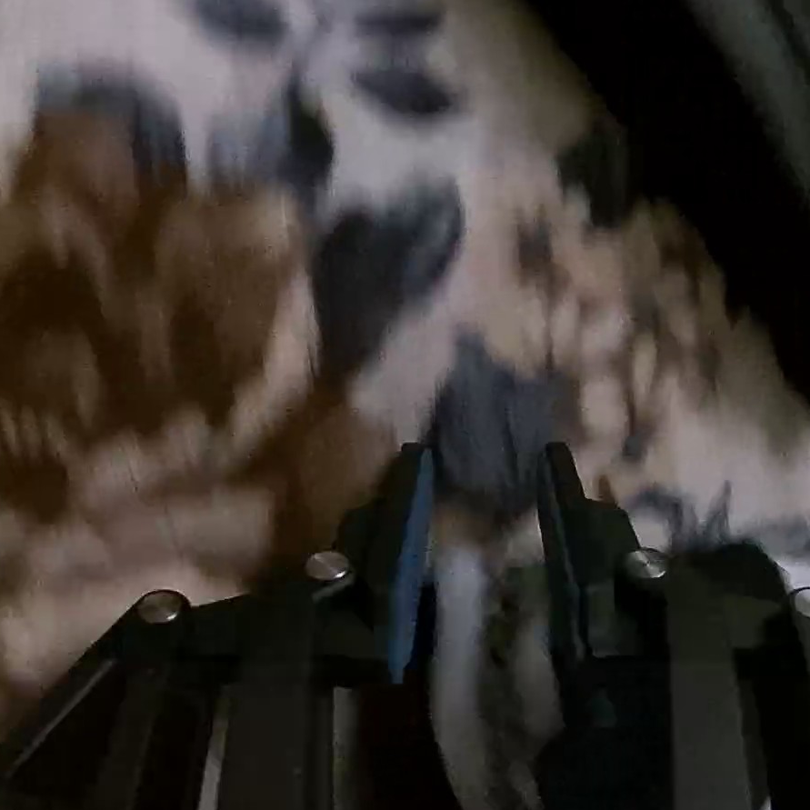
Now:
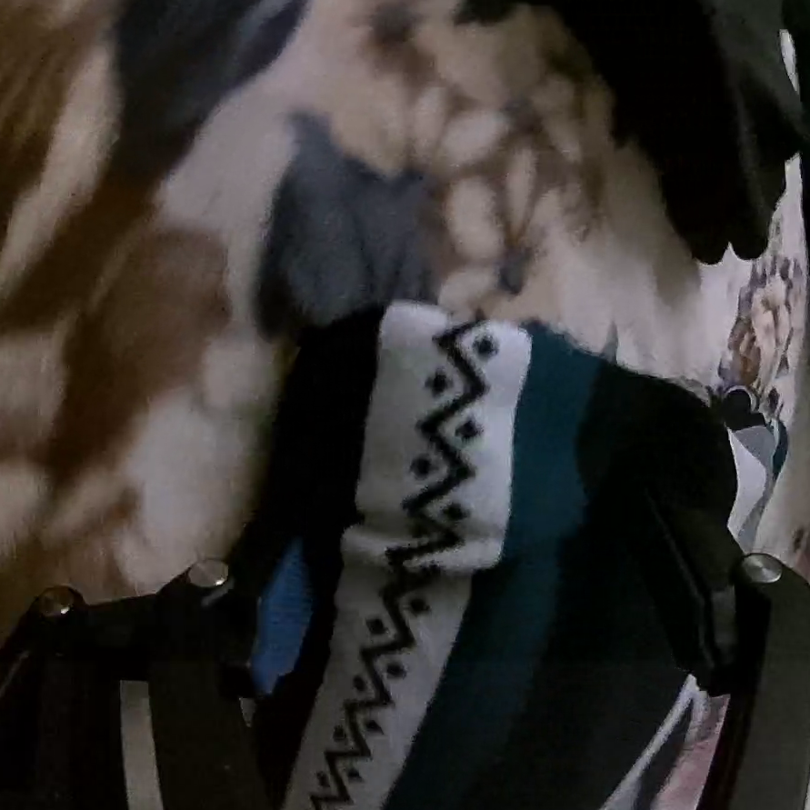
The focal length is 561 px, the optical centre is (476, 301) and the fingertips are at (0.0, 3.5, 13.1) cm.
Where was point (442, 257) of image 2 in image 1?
[575, 436]
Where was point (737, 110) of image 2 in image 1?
out of view
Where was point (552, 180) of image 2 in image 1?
[671, 364]
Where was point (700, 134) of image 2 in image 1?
[804, 302]
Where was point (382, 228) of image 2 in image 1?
[524, 417]
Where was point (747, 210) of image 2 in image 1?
out of view
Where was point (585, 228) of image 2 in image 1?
[702, 401]
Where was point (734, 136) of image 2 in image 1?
out of view
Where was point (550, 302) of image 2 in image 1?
[668, 468]
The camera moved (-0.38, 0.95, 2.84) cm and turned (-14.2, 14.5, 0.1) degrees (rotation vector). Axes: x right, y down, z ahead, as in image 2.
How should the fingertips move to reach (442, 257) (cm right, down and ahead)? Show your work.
Match in image 1: (575, 436)
Lens distortion: too large to triangulate
Estimated depth: about 12.9 cm
Right of the camera = (x - centre x) * depth / focal length = (442 - 476) * 12.9 / 561 = -0.8 cm
Down from the camera = (y - centre y) * depth / focal length = (257 - 301) * 12.9 / 561 = -1.0 cm
Offset = (right, down, depth) - fingertips = (-0.8, -1.0, 12.9) - (0.0, 3.5, 13.1) = (-0.8, -4.5, -0.2) cm
Between the fingers? no
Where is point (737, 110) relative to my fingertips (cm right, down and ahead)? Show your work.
Match in image 1: out of view, so can't triangulate
Estimated depth: about 16.8 cm
Right of the camera: about 8.9 cm
Down from the camera: about -6.5 cm
Offset = (right, down, depth) - fingertips = (8.9, -6.5, 16.8) - (0.0, 3.5, 13.1) = (8.9, -10.0, 3.7) cm
Between the fingers? no
